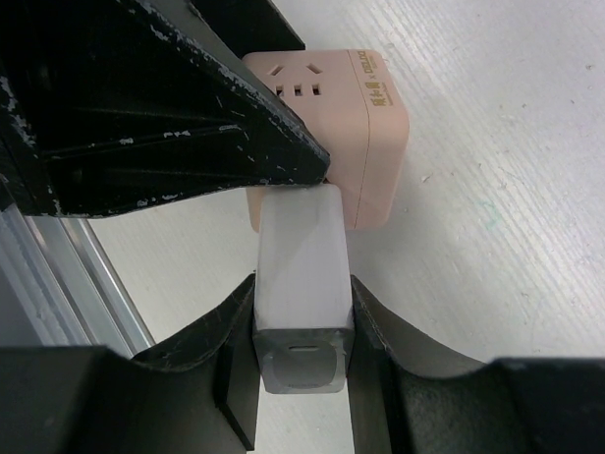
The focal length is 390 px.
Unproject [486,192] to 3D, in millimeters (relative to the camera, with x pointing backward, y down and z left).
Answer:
(-195, -18, -94)

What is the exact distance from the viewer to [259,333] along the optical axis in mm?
104

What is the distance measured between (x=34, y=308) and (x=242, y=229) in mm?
190

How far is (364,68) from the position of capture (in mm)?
142

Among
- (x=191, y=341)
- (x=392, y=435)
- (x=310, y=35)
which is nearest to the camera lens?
(x=392, y=435)

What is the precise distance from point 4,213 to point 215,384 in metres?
0.315

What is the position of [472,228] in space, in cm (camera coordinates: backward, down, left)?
(-19.8, 0.1, -8.8)

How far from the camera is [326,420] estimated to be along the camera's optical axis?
9.14 inches

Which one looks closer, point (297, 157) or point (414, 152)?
point (297, 157)

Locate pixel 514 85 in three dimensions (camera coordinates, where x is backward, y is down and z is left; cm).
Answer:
(-18.7, -6.9, -10.3)

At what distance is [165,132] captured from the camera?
96 millimetres

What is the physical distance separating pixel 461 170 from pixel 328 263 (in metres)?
0.117

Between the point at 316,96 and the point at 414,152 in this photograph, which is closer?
the point at 316,96

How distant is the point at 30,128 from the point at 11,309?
302 mm

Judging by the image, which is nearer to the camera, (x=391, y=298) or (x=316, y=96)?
(x=316, y=96)

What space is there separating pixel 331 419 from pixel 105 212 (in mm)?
188

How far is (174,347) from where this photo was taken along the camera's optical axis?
0.258 ft

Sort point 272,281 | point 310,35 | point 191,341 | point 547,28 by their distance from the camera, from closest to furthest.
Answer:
1. point 191,341
2. point 272,281
3. point 547,28
4. point 310,35

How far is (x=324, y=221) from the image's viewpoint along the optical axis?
0.416ft

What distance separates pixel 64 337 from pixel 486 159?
12.31 inches

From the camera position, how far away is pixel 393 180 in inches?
5.47

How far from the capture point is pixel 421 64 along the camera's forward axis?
7.85 inches

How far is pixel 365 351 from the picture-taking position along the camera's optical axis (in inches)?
3.40
